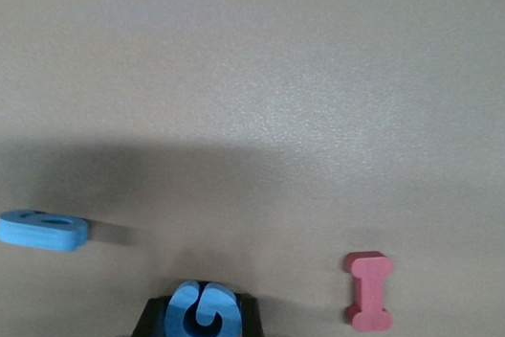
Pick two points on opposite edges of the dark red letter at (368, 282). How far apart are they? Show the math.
True span ≈ 3.3 cm
Edges: (368, 252), (368, 331)
Span in pixels = 331 - 252 = 79 px
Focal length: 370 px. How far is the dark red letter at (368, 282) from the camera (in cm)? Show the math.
Depth = focal length · true span / span in pixels = 370 · 3.3 / 79 = 15.5 cm
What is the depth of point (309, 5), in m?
0.146
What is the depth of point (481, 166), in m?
0.155
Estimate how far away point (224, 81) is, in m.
0.149
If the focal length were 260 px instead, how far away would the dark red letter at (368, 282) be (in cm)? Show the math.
Depth = focal length · true span / span in pixels = 260 · 3.3 / 79 = 10.9 cm
